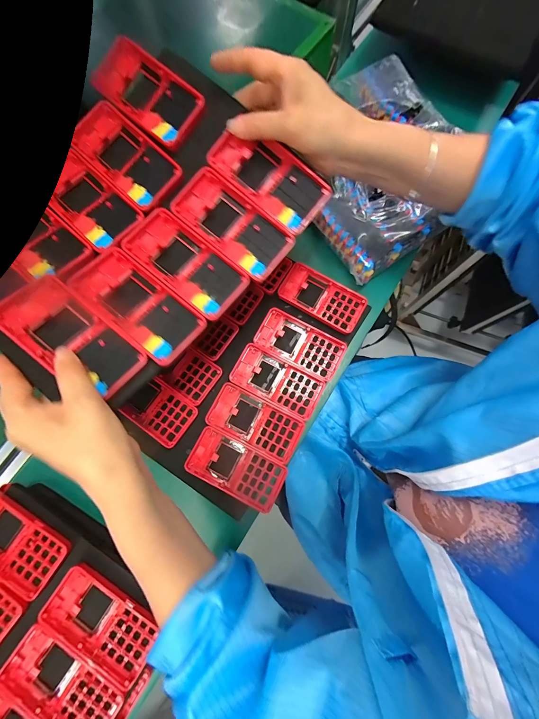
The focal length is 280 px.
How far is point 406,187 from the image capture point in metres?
0.30

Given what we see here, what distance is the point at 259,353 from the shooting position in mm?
392

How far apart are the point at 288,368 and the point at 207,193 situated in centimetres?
23.2

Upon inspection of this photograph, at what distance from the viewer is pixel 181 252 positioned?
298 millimetres

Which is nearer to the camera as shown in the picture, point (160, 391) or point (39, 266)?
point (39, 266)

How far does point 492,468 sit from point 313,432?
0.894 feet

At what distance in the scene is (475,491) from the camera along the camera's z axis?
197 mm

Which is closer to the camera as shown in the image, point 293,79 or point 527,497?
point 527,497

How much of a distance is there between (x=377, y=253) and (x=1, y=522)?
596 mm

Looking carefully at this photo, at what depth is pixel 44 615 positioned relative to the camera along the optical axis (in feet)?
0.97

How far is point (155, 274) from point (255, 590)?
32.3 centimetres

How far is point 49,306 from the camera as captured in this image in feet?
0.84

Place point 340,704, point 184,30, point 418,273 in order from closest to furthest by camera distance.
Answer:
point 340,704 → point 184,30 → point 418,273

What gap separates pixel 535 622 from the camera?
0.504 ft

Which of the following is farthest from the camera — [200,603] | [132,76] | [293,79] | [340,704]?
[132,76]

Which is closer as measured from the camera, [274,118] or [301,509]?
[274,118]

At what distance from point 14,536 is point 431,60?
38.69 inches

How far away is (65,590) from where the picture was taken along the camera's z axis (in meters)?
0.31

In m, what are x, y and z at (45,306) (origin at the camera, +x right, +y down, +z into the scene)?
(-0.206, -0.049, 0.256)

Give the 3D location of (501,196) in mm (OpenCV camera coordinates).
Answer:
(239, -168, 287)

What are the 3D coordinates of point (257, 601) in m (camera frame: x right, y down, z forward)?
(-0.011, 0.223, 0.257)

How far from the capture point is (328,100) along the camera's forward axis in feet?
0.84

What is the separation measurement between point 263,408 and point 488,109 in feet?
2.19
